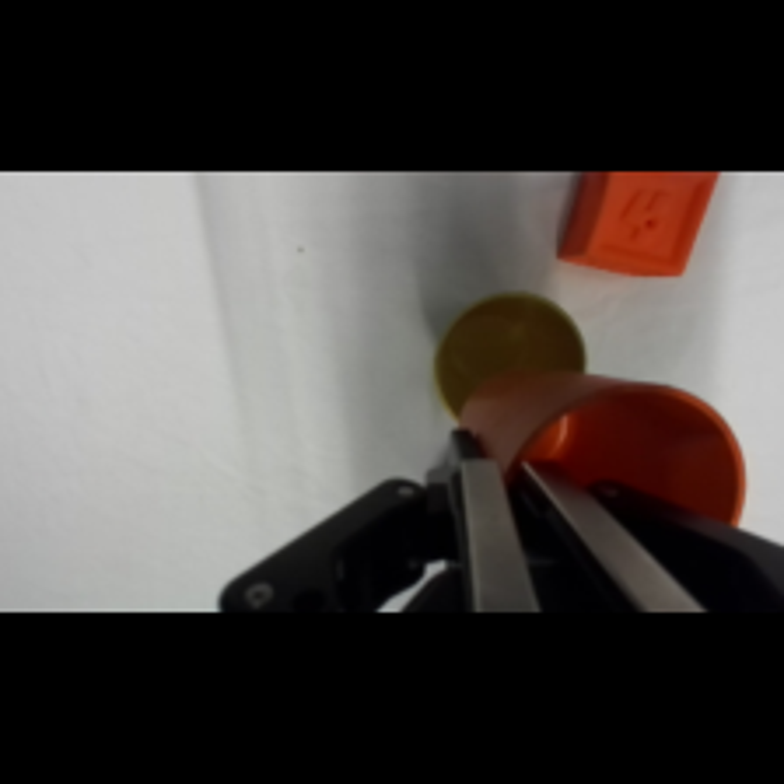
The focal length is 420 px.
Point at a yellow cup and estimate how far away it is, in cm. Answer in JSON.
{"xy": [509, 351], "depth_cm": 22.0}
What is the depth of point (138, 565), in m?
0.367
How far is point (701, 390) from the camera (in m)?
0.293
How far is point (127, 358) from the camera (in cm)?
32.2
